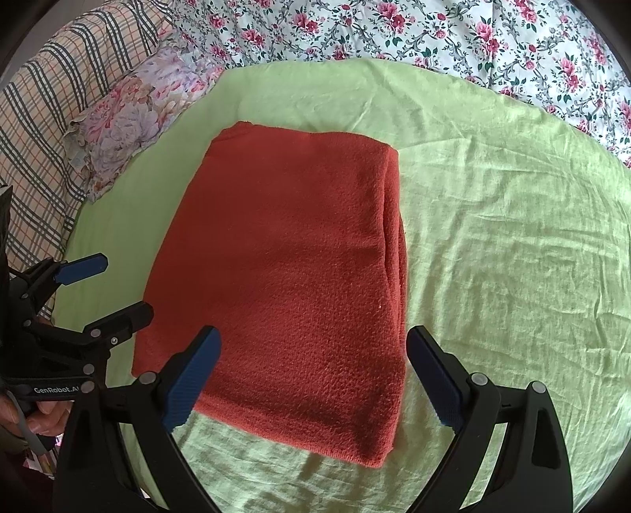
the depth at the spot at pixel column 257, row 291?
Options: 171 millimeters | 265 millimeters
171 millimeters
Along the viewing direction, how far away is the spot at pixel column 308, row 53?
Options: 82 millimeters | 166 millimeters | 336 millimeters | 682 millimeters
336 millimeters
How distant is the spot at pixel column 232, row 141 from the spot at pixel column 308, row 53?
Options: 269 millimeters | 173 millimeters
269 millimeters
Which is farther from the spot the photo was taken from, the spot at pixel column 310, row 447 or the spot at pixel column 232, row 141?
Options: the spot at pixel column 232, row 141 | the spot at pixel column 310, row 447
the spot at pixel column 232, row 141
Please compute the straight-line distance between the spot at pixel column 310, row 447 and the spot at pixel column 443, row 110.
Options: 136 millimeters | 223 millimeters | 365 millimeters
365 millimeters
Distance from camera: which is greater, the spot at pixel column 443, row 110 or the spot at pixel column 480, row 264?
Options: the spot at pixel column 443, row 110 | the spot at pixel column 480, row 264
the spot at pixel column 443, row 110
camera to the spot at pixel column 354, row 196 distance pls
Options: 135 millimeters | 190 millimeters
190 millimeters
